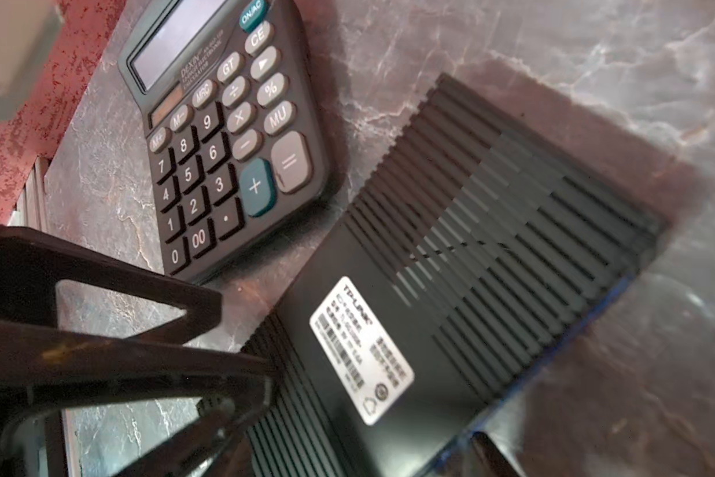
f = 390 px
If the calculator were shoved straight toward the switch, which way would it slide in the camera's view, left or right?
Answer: right
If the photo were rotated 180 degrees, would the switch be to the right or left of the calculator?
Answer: left
